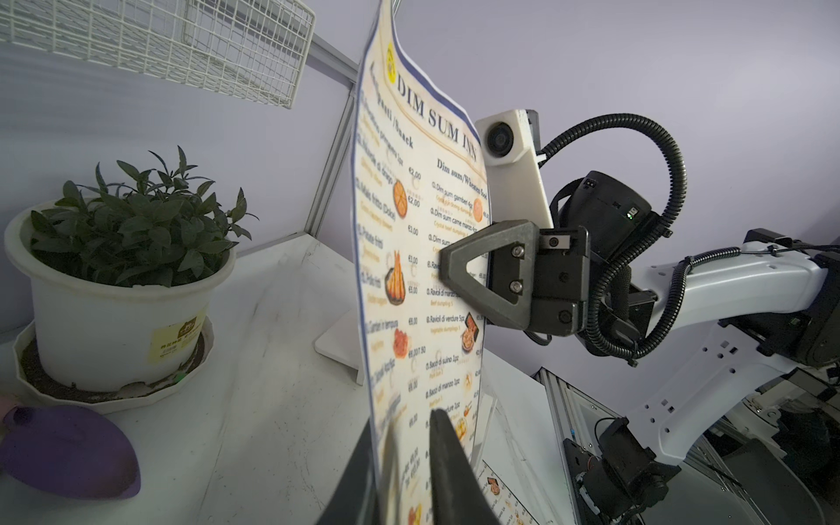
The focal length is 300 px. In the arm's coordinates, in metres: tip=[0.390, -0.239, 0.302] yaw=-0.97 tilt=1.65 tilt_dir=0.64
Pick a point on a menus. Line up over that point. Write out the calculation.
Menus: at (421, 204)
Going straight down, the gripper lands at: (394, 458)
Offset right in the image ≈ -0.019 m (measured parallel to the ground, though from here the point appears right of the landing spot)
Offset up in the image ≈ 0.068 m
Image right, in the arm's axes = (cos(yaw), sin(yaw)) = (cos(-0.97), sin(-0.97)) = (0.565, -0.825)
Image up, in the arm's axes = (-sin(yaw), cos(yaw)) = (0.825, 0.565)
Move = offset right × image right + offset up × image up = -0.019 × (0.565, -0.825) + 0.068 × (0.825, 0.565) = (0.045, 0.054) m
Target = tip + move = (0.390, -0.239) + (0.045, 0.054) = (0.435, -0.185) m
Length of the move = √(0.045² + 0.054²) = 0.070 m
Lined up before moving (within 0.02 m)? 0.070 ≥ 0.02, so no
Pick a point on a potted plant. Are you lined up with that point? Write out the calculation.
Potted plant: at (124, 256)
Going straight down, the gripper lands at: (394, 458)
Offset right in the image ≈ -0.231 m
Offset up in the image ≈ 0.178 m
Image right, in the arm's axes = (cos(yaw), sin(yaw)) = (cos(-0.97), sin(-0.97)) = (0.565, -0.825)
Image up, in the arm's axes = (-sin(yaw), cos(yaw)) = (0.825, 0.565)
Move = offset right × image right + offset up × image up = -0.231 × (0.565, -0.825) + 0.178 × (0.825, 0.565) = (0.016, 0.291) m
Target = tip + move = (0.390, -0.239) + (0.016, 0.291) = (0.406, 0.052) m
Length of the move = √(0.016² + 0.291²) = 0.291 m
Lined up (within 0.02 m)? 0.291 ≥ 0.02, so no
